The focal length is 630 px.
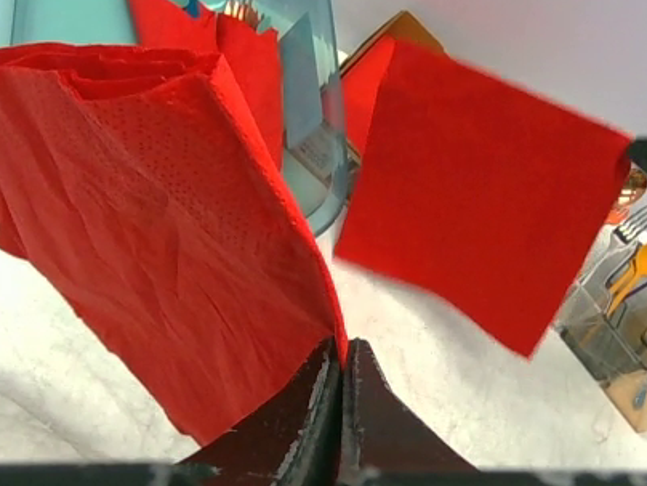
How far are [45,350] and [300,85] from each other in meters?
0.301

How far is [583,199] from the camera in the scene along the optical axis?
17.24 inches

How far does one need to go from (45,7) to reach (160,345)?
0.412 m

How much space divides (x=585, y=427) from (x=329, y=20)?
19.17 inches

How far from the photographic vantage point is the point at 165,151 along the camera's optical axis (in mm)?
139

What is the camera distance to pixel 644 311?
2.364 ft

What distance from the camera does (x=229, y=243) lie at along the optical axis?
0.147 metres

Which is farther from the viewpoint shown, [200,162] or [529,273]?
[529,273]

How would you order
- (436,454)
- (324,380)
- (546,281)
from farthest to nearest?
1. (546,281)
2. (324,380)
3. (436,454)

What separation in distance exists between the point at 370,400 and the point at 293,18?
54.8 cm

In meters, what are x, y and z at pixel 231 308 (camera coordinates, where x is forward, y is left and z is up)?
(0.165, 0.024, -0.017)

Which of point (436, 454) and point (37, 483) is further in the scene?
point (436, 454)

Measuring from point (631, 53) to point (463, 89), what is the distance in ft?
1.009

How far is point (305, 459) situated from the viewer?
7.8 cm

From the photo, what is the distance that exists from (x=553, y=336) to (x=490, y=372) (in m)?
0.120

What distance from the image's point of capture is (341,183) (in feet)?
1.684

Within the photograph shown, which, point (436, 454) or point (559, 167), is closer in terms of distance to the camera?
point (436, 454)

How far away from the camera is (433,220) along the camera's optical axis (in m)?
0.516

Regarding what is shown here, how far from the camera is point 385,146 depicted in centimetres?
51.0

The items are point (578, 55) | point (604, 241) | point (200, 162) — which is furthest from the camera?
point (604, 241)

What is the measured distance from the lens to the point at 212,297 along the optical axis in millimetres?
167

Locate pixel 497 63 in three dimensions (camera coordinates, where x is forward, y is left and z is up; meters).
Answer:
(0.703, -0.195, 0.200)

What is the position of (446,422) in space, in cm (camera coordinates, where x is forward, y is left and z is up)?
(55.1, -11.0, -16.1)
